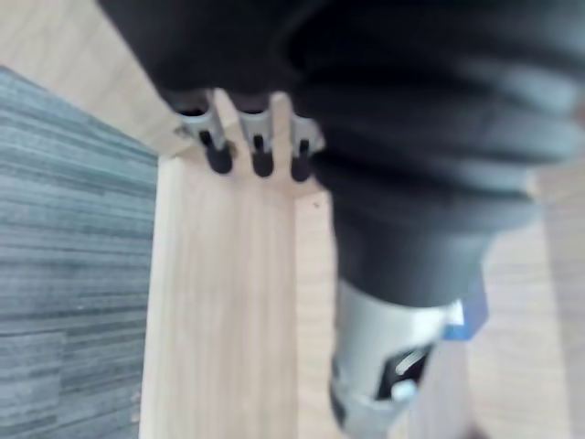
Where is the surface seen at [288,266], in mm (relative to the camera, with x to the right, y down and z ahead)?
(-30, 108, 728)

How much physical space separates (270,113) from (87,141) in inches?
19.34

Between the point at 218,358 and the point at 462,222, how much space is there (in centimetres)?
58.4

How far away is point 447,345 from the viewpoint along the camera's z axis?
0.434 m

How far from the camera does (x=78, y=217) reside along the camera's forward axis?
0.440m

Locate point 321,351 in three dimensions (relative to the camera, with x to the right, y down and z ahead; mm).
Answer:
(52, 305, 669)

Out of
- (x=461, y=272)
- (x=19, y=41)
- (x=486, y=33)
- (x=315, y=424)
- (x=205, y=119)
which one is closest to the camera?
(x=486, y=33)

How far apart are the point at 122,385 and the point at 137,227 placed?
0.268 meters

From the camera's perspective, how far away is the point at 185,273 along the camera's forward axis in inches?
19.93

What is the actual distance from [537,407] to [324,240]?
48.6 centimetres

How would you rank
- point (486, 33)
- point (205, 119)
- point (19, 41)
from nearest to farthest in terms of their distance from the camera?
point (486, 33) < point (205, 119) < point (19, 41)

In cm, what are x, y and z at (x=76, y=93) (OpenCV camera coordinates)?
(-30.1, -17.7, 37.4)

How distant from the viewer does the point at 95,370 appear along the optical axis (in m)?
0.434

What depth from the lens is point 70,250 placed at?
1.402 feet

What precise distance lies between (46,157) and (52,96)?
10.0 cm

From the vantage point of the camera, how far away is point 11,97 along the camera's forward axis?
0.390 metres

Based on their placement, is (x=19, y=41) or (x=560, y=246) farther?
(x=560, y=246)

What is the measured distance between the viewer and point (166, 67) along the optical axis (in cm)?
6.5

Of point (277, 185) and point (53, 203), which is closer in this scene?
point (53, 203)

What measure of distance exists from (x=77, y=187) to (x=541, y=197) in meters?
0.754

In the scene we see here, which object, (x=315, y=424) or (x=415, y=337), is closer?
(x=415, y=337)

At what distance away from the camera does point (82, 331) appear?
0.427m

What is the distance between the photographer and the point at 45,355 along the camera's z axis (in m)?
0.388
